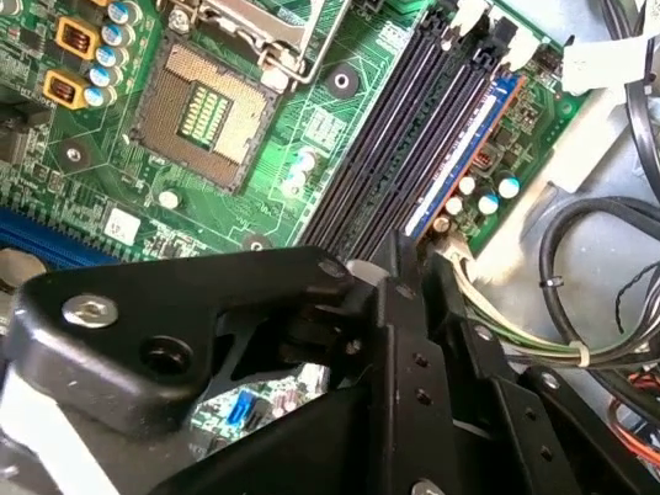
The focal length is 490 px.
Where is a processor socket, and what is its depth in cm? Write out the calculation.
Position in the image: (203, 113)
Edges: (147, 87), (259, 143)
Size in the image = √((259 - 147)² + (143 - 87)²) = 125 px
Real size ≈ 4.3 cm
Depth = focal length × real size / size in the image = 490 × 4.3 / 125 = 16.9 cm
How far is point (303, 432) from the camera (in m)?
0.074
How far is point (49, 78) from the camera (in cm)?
16.4
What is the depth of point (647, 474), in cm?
9.5
